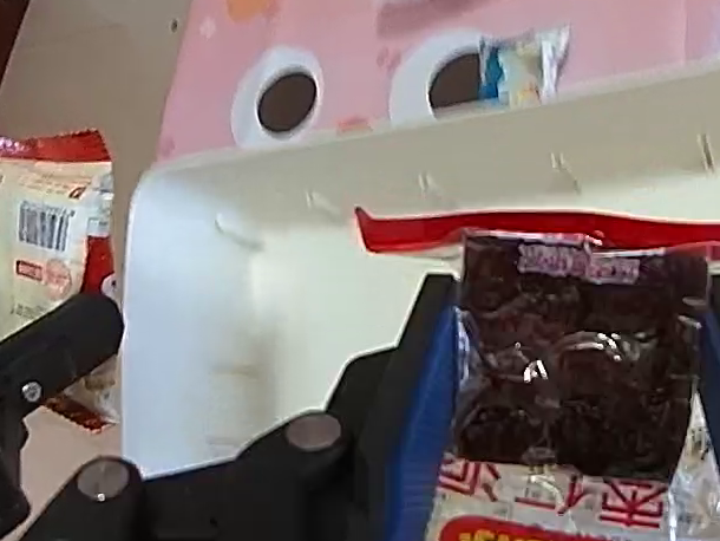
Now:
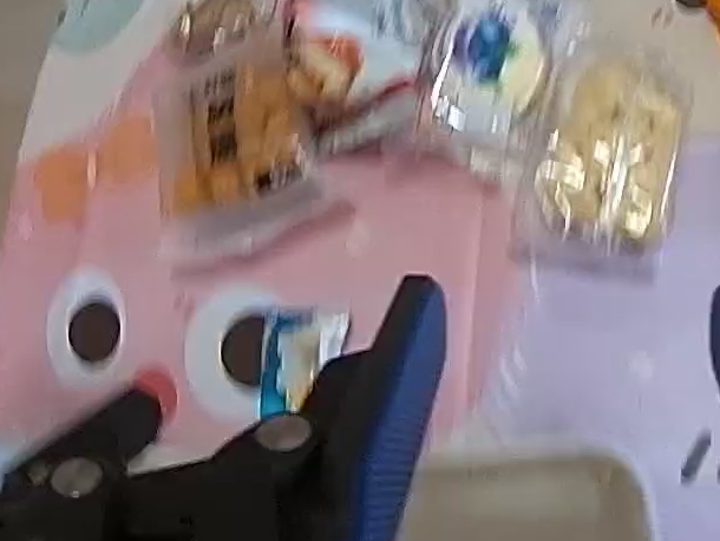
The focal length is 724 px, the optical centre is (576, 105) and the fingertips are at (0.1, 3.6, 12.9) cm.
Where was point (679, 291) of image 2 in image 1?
out of view
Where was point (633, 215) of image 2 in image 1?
out of view
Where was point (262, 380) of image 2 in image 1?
[483, 94]
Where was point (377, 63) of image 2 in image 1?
out of view
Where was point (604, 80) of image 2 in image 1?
out of view
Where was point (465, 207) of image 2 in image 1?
out of view
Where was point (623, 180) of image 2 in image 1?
out of view
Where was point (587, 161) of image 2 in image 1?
out of view
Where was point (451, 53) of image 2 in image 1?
out of view
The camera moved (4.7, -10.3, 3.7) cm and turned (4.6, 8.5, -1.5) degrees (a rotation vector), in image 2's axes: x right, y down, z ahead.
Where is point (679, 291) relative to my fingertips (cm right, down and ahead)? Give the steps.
Same point in image 1: out of view, so can't triangulate
Estimated depth ≈ 31.0 cm
Right of the camera ≈ 4.5 cm
Down from the camera ≈ 8.2 cm
Offset = (right, down, depth) − fingertips = (4.5, 8.2, 31.0) − (0.1, 3.6, 12.9) = (4.4, 4.6, 18.1) cm
Between the fingers? no
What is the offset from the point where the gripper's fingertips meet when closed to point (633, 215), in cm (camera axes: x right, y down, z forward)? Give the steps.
Same point in image 1: out of view, so can't triangulate
Estimated depth ≈ 29.9 cm
Right of the camera = (x − centre x) × depth ÷ focal length = (633 − 576) × 29.9 ÷ 724 = 2.4 cm
Down from the camera = (y − centre y) × depth ÷ focal length = (215 − 105) × 29.9 ÷ 724 = 4.5 cm
Offset = (right, down, depth) − fingertips = (2.4, 4.5, 29.9) − (0.1, 3.6, 12.9) = (2.3, 0.9, 17.0) cm
Between the fingers? no
